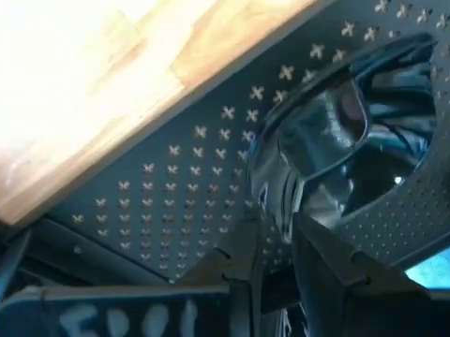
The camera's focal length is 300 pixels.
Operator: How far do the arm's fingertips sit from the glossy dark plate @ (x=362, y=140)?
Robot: Approximately 6.5 cm.
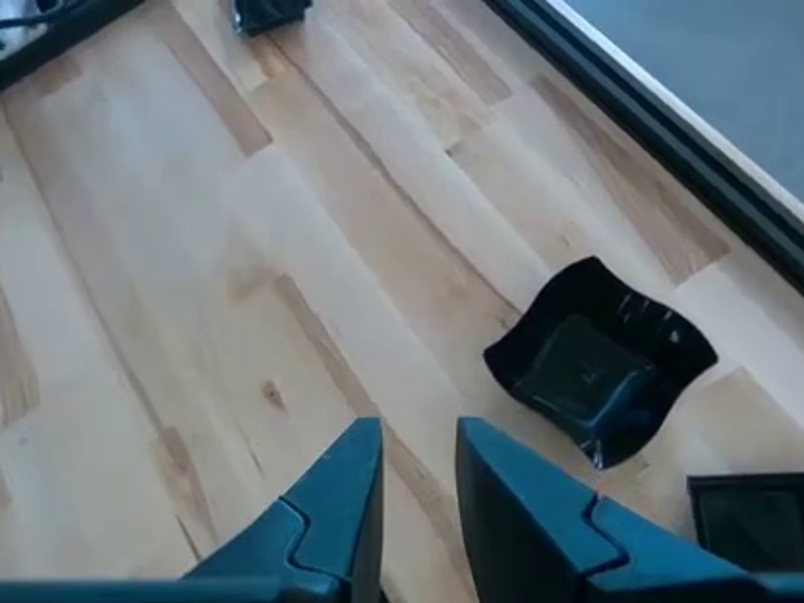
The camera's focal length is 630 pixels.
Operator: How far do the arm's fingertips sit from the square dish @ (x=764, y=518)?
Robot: Approximately 27.0 cm.
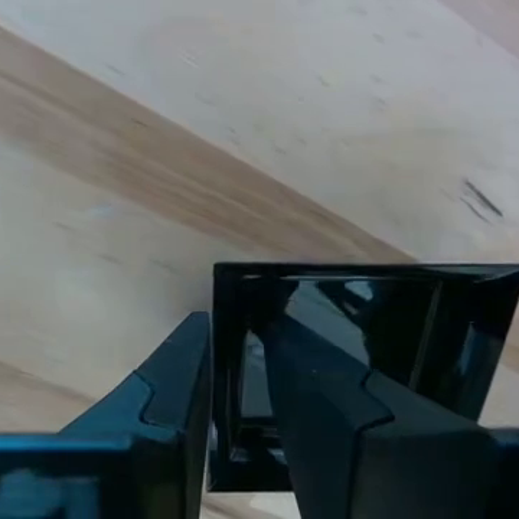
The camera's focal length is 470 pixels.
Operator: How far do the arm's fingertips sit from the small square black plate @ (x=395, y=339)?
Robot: Approximately 3.5 cm.
